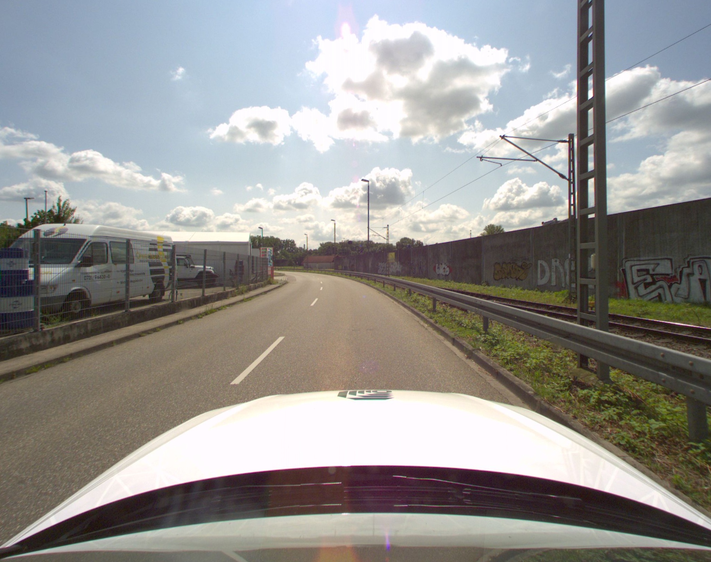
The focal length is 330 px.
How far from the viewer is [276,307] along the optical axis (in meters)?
12.4

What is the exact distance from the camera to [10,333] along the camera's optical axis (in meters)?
5.89

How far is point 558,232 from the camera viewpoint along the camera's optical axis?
61.7 feet

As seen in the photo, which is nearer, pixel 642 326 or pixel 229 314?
pixel 642 326

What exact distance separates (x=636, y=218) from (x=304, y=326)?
608 inches

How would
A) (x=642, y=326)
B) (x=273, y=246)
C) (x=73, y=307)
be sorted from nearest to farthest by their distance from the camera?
(x=73, y=307)
(x=642, y=326)
(x=273, y=246)

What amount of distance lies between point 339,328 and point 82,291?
21.8 feet

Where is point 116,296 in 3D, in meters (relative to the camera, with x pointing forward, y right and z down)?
(9.80, -6.95, 0.43)

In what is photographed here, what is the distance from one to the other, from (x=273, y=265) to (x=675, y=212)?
32.3 metres

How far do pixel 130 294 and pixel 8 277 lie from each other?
4274 mm

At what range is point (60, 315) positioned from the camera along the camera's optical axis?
6.94 metres

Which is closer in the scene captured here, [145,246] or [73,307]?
[73,307]

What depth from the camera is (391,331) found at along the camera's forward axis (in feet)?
24.5

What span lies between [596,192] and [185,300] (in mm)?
12185

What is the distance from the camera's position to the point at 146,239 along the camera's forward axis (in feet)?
37.6

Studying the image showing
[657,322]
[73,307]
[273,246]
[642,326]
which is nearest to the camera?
[73,307]

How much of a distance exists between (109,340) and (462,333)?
286 inches

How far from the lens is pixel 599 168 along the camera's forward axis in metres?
3.53

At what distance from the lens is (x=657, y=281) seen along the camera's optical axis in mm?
13597

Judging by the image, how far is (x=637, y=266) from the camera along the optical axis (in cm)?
1441

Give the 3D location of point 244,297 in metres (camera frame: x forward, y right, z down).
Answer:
(16.13, -5.38, 0.77)

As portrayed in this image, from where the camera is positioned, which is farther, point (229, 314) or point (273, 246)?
point (273, 246)

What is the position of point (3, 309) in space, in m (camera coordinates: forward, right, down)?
(5.98, -6.21, 0.49)
